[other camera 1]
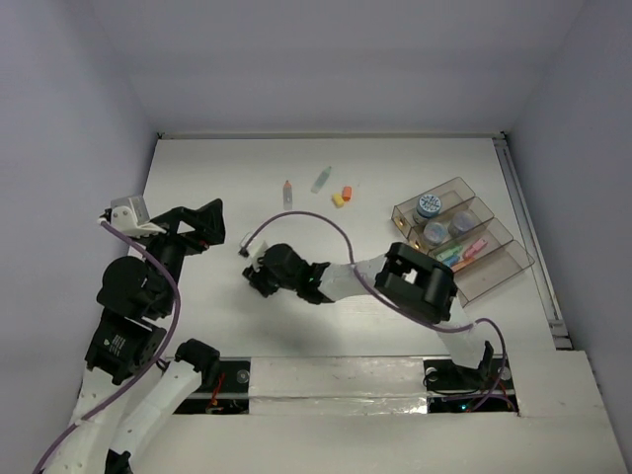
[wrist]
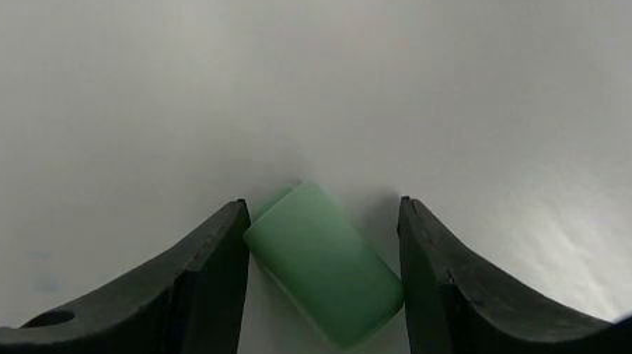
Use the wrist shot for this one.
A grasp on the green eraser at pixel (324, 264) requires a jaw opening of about 22 mm.
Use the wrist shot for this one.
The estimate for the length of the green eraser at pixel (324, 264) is 39 mm.
